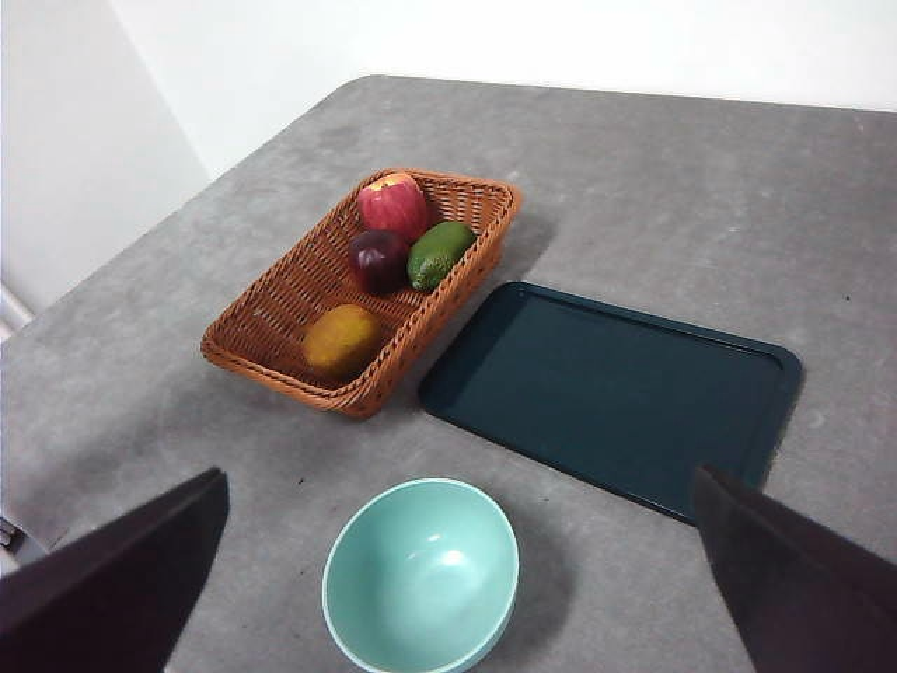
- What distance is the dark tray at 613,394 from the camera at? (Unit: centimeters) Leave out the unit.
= 49.3
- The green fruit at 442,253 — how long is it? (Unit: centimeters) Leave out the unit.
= 7.7
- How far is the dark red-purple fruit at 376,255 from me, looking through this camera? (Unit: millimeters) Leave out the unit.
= 592
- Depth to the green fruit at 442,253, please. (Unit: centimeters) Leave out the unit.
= 58.0
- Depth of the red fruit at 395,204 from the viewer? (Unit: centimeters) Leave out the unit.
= 62.4
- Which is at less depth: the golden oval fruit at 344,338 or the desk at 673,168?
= golden oval fruit
